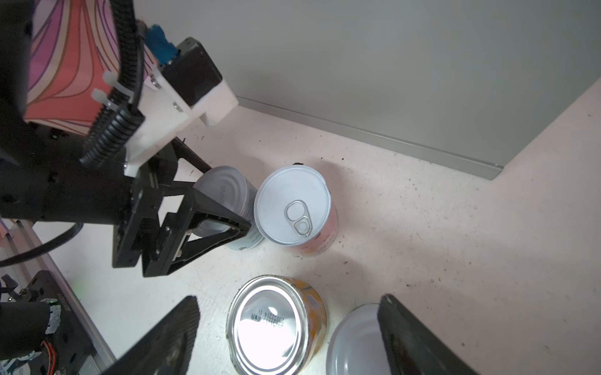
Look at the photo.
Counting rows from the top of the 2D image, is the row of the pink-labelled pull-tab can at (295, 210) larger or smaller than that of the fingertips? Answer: smaller
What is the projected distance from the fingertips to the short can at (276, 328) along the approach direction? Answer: 2.9 cm
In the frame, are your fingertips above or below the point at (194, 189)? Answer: below
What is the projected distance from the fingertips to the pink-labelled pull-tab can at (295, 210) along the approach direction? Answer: 10.2 cm
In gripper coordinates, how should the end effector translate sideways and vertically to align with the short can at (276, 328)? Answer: 0.7 cm to the left / 6.3 cm down
